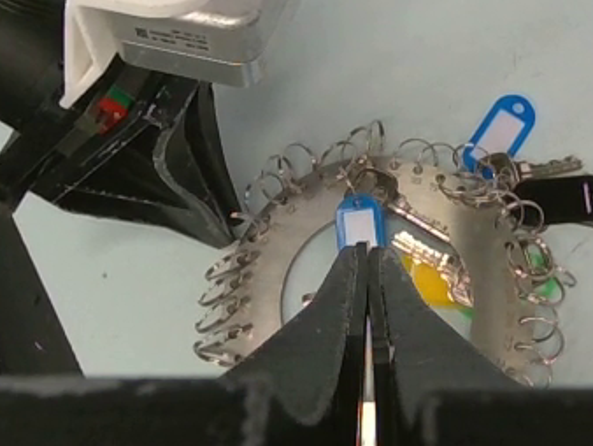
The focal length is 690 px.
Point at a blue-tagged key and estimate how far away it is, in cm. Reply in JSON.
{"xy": [500, 134], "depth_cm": 34.4}
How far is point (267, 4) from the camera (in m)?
0.174
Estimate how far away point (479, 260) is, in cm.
32.1
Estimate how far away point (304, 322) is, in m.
0.101
